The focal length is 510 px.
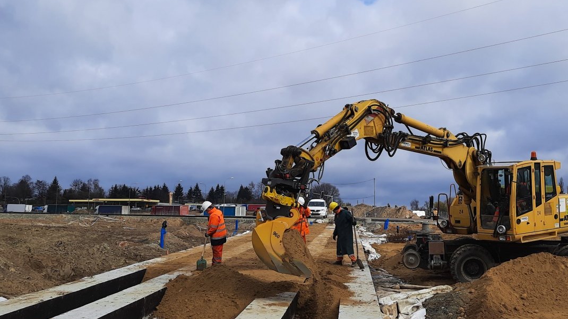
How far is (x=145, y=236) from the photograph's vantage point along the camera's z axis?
875 inches

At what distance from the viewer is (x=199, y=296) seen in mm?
8203

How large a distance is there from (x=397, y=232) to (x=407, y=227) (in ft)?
28.4

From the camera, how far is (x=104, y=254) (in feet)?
46.8

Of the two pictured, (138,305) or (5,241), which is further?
(5,241)

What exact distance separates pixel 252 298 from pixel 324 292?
1.18m

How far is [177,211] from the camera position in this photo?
190ft

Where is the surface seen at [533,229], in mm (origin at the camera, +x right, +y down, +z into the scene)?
(5127, 1443, 9994)

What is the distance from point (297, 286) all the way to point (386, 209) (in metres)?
57.2

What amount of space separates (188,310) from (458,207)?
6729 mm

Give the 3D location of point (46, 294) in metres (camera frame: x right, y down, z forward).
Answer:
(-3.59, 2.08, 8.26)

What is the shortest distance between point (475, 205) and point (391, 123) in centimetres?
275

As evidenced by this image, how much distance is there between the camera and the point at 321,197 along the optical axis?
10933 millimetres

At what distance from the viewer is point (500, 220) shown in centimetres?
1025

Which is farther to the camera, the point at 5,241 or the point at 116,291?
the point at 5,241

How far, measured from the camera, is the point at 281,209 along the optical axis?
25.7ft

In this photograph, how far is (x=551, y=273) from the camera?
27.1 feet

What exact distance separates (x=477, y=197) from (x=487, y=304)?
4090mm

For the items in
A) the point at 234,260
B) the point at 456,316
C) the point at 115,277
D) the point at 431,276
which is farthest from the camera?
the point at 234,260

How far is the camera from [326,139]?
9.41m

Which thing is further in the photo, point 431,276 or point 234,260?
point 234,260

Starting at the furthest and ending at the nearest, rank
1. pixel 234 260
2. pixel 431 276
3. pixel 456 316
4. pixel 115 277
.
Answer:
pixel 234 260 → pixel 431 276 → pixel 115 277 → pixel 456 316

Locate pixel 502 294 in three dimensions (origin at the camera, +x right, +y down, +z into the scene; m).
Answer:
(3.40, 2.10, 7.60)
